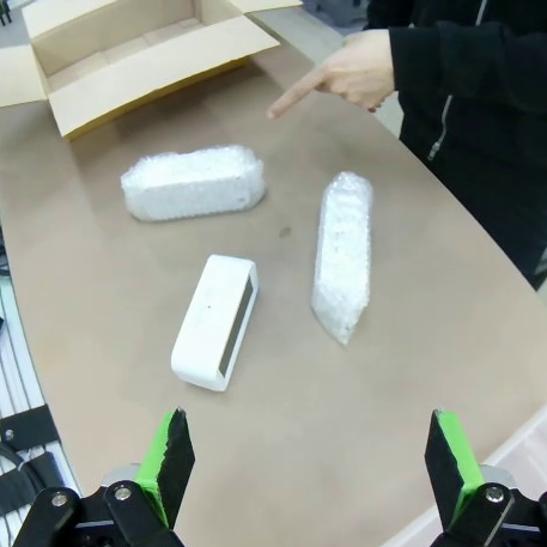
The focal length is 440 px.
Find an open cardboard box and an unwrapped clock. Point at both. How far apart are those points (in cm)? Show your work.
Open cardboard box: pixel (127, 47), depth ~ 75.5 cm
Unwrapped clock: pixel (217, 318), depth ~ 42.1 cm
Gap across the image ~ 59.5 cm
Depth gap = 75.5 - 42.1 = 33.4 cm
Distance = sqrt(gap across the image**2 + depth gap**2) = sqrt(59.5**2 + 33.4**2) = 68.2 cm
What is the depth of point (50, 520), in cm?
8.2
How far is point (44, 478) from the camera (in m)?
0.531
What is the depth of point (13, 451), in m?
0.539
